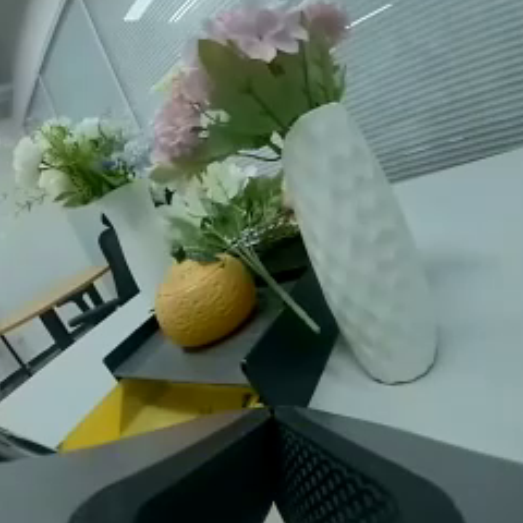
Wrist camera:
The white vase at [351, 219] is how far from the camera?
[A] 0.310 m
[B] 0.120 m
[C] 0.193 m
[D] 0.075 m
C
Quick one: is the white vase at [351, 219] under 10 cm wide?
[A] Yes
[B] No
A
